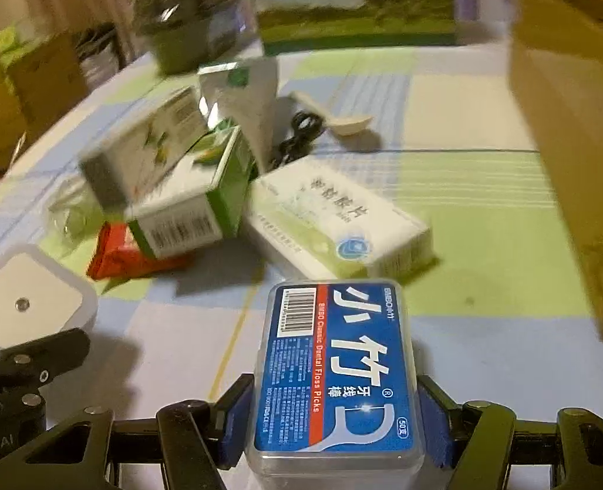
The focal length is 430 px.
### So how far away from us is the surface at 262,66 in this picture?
Its depth is about 0.398 m.

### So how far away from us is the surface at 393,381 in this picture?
Its depth is about 0.119 m.

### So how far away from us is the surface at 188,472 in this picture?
Its depth is about 0.067 m.

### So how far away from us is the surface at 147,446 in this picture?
Its depth is about 0.084 m.

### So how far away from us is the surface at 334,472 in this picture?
Its depth is about 0.105 m.

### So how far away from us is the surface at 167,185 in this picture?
Its depth is about 0.230 m.

